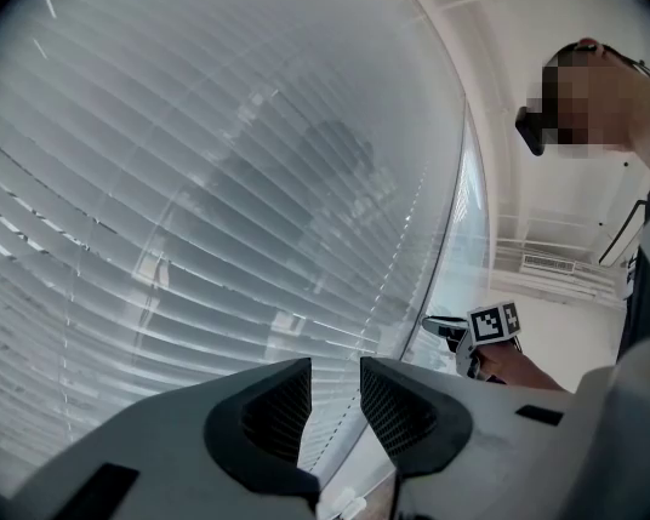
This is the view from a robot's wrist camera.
Now determine: the point at [197, 194] or the point at [486, 217], which is farther from the camera?
Answer:
the point at [486, 217]
Can you measure the point at [234, 140] to the point at [197, 194]?
Answer:
0.063 metres
What's the spatial distance between the point at [411, 113] and the point at [486, 217]?
Answer:
1.382 metres
Let me know the depth of the point at [234, 140].
Answer:
0.149 metres
Guess how far the point at [340, 303] is from the lens.
Answer:
0.261 metres
Is the point at [409, 206] nearer to the camera than the point at [346, 198], or the other way round?
Answer:
the point at [346, 198]
Say whether the point at [411, 113] is located less than 0.6 metres from the camera that shot this. (Y/N)
Answer:
Y
How far is the point at [340, 303] located from the point at [409, 206]?
Answer:
0.241 metres
